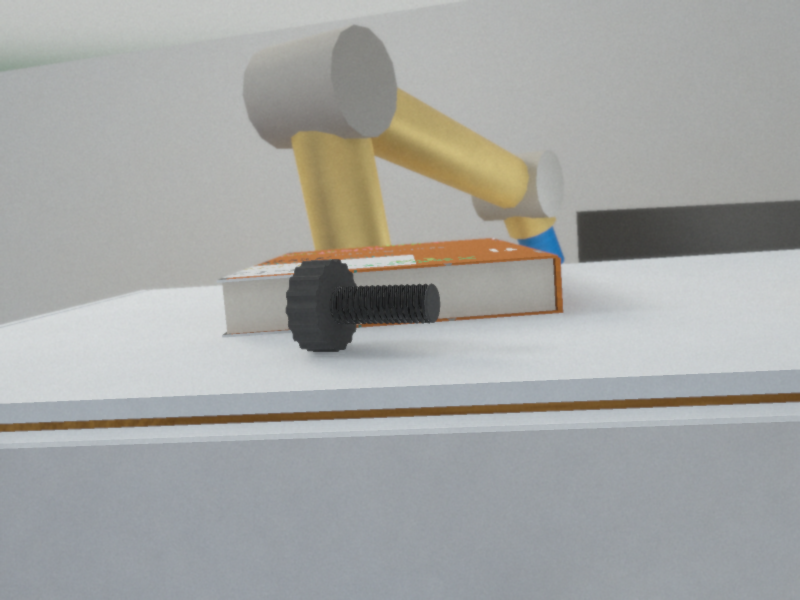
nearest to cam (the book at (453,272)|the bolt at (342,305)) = the bolt
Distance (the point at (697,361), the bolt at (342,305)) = 0.100 meters
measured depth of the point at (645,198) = 3.738 meters
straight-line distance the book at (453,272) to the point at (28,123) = 5.135 meters
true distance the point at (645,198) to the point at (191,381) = 3.803 meters
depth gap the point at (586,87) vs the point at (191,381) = 3.543 meters
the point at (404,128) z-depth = 0.770 meters
